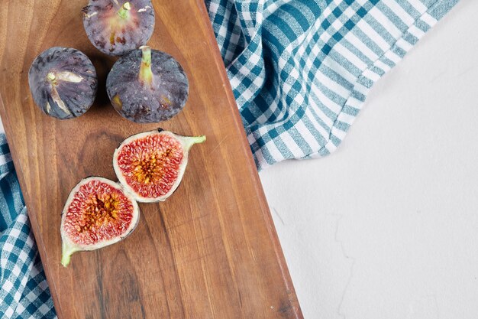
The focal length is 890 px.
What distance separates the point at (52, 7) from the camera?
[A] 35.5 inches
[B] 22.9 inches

B

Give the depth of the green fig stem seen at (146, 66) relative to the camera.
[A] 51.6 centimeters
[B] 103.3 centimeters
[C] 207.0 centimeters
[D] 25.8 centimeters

A

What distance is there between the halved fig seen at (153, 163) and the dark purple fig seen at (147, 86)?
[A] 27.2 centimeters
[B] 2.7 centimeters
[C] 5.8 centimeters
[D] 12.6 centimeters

C

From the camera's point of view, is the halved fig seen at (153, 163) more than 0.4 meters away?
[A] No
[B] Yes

B

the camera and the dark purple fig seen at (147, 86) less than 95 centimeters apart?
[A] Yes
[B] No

A

